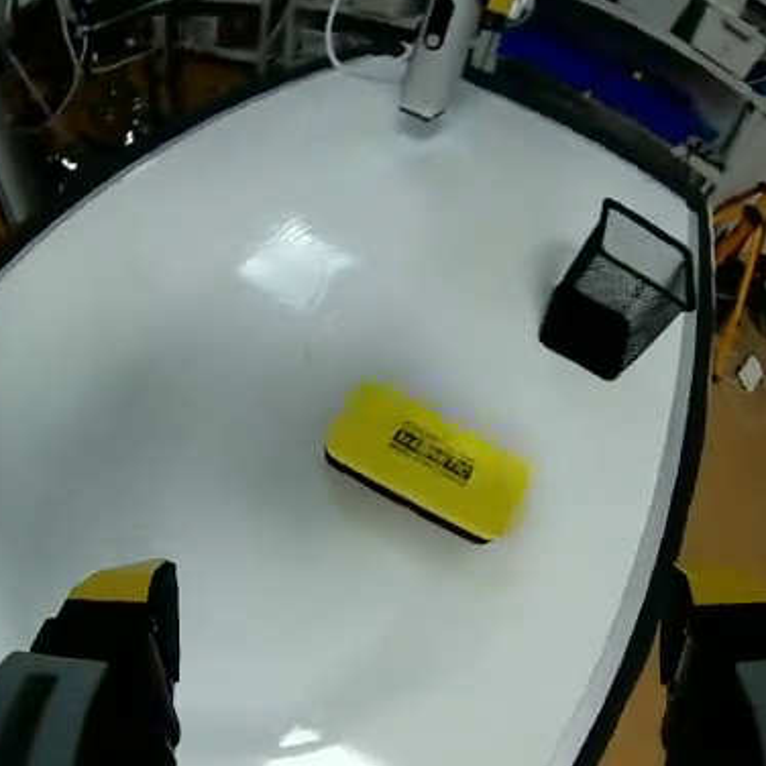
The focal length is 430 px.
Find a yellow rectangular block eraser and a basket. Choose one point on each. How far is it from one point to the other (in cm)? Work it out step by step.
Yellow rectangular block eraser: at (390, 441), depth ~ 22.5 cm
Basket: at (628, 282), depth ~ 23.2 cm
Difference across the image ~ 16.8 cm
Depth difference = 23.2 - 22.5 = 0.7 cm
Distance = sqrt(difference across the image**2 + depth difference**2) = sqrt(16.8**2 + 0.7**2) = 16.8 cm
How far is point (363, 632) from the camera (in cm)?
19.6
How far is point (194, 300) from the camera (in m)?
0.275
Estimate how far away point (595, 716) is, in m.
0.184
